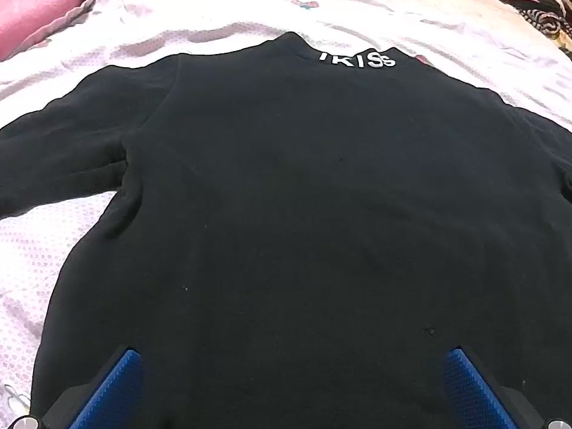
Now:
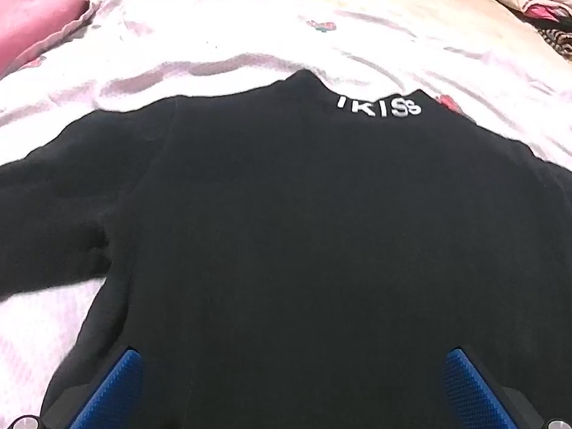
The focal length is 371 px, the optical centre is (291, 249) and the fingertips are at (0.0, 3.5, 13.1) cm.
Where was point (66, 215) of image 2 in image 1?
[87, 142]
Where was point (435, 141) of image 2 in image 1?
[409, 90]
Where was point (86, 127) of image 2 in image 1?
[101, 78]
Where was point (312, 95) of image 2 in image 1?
[297, 51]
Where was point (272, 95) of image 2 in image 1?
[262, 52]
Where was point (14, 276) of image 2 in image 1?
[37, 191]
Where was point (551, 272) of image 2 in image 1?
[521, 188]
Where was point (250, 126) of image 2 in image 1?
[244, 75]
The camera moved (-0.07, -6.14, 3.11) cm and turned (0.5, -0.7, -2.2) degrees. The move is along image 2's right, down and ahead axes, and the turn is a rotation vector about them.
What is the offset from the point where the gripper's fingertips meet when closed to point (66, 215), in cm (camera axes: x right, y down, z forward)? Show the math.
Match in image 1: (87, 142)
Lens distortion: too large to triangulate
Depth ~ 21.0 cm
Right of the camera ~ -14.8 cm
Down from the camera ~ -2.2 cm
From the fingertips = (right, down, depth) - fingertips = (-14.8, -2.2, 21.0) - (0.0, 3.5, 13.1) = (-14.8, -5.7, 7.9) cm
Is that point where the fingertips would close? no
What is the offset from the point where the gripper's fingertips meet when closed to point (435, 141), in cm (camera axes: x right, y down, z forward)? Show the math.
Match in image 1: (409, 90)
Lens distortion: too large to triangulate
Depth ~ 30.9 cm
Right of the camera ~ 13.1 cm
Down from the camera ~ -9.8 cm
From the fingertips = (right, down, depth) - fingertips = (13.1, -9.8, 30.9) - (0.0, 3.5, 13.1) = (13.1, -13.3, 17.8) cm
Is that point where the fingertips would close? no
